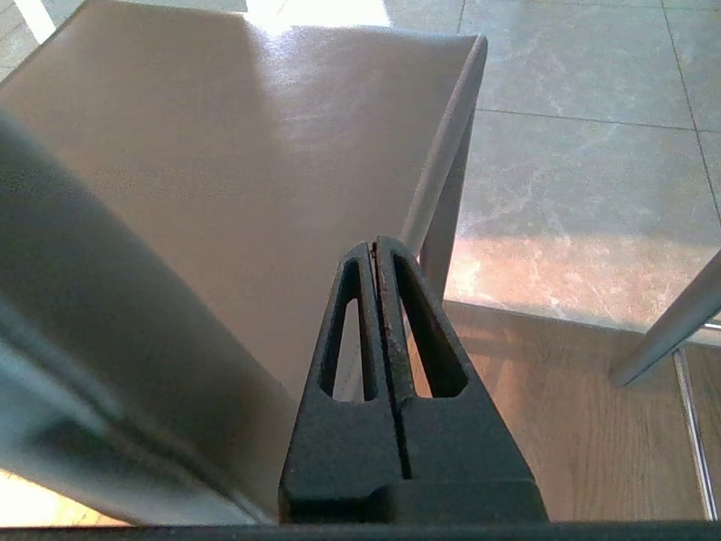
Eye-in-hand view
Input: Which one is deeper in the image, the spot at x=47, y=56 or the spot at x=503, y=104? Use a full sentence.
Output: When the spot at x=503, y=104 and the spot at x=47, y=56 are compared by camera distance, the farther is the spot at x=503, y=104.
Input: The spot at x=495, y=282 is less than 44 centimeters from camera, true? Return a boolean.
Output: False
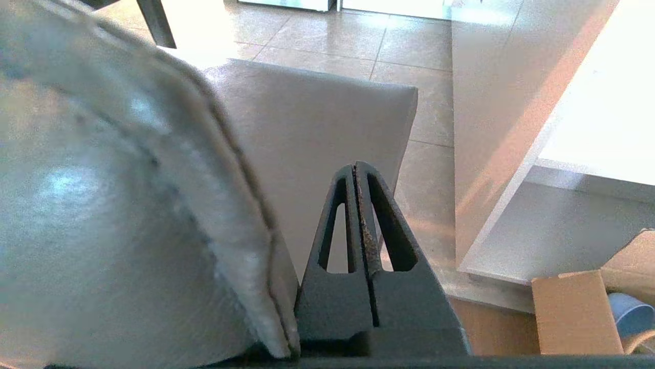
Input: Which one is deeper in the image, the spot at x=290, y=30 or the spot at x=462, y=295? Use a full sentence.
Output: When the spot at x=462, y=295 and the spot at x=290, y=30 are compared by camera distance, the farther is the spot at x=290, y=30.
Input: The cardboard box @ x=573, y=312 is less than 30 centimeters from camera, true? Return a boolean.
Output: False
